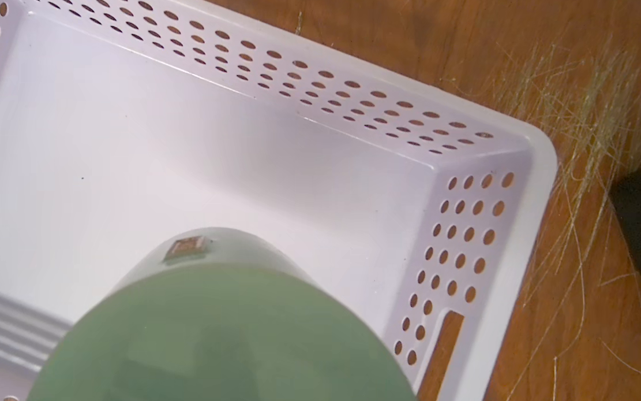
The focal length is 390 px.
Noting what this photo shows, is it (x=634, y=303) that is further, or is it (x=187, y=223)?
(x=634, y=303)

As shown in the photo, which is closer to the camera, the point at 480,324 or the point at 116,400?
the point at 116,400

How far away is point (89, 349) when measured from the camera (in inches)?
2.33

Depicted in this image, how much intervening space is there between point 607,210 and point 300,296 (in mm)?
319

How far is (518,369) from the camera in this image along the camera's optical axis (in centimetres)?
31.0

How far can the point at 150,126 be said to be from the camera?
247 mm

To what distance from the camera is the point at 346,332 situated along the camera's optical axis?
7.2cm

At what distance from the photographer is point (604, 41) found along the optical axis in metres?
0.33

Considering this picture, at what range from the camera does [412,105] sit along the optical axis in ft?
0.73

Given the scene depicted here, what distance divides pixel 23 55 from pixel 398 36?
0.856 feet

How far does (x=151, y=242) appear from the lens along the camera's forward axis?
9.71 inches

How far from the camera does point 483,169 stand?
0.25 meters

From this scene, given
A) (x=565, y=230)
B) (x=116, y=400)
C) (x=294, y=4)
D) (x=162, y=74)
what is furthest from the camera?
(x=565, y=230)

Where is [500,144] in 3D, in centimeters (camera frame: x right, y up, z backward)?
(8.9, 2.7, -23.3)

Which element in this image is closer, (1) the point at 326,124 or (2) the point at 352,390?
(2) the point at 352,390

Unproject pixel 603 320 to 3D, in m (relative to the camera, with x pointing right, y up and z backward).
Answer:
(0.185, -0.077, -0.324)

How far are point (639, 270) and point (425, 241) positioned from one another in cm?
14.9

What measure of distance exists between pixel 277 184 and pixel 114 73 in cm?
13.4

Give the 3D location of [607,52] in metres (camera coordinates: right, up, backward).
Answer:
(0.189, 0.095, -0.327)

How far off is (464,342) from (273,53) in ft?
0.55

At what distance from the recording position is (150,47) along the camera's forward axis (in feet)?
0.79

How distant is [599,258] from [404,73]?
178mm

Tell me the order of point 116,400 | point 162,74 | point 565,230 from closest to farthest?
point 116,400, point 162,74, point 565,230
